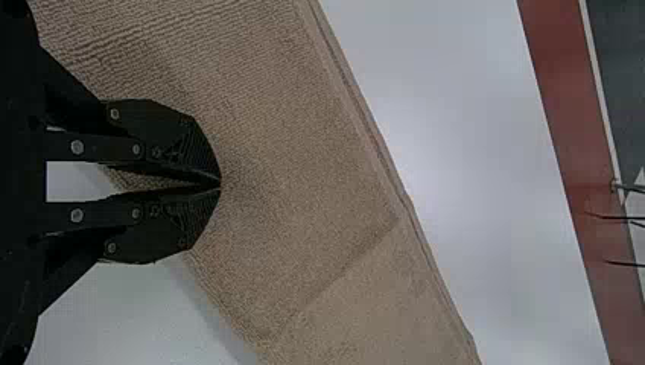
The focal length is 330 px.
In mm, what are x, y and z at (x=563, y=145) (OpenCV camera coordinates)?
(1576, -235, 2133)

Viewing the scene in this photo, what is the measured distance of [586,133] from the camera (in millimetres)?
2309

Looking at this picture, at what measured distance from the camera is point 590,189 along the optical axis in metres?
2.398

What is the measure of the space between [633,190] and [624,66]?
104.5cm

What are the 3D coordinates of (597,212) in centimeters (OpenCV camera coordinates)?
(209.4, 23.7, 248.6)

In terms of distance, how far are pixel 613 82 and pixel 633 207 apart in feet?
3.755

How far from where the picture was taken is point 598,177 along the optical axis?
2.463m

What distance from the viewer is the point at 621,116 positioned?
2.639 metres

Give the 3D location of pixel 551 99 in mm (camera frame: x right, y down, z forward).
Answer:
(1418, -506, 2022)

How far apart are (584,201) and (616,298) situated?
3.780ft

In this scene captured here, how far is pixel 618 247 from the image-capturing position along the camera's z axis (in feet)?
9.014

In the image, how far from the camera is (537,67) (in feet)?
6.287

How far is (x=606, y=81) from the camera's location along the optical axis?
96.49 inches

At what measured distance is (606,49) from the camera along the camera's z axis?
7.915ft

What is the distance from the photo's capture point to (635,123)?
2795mm
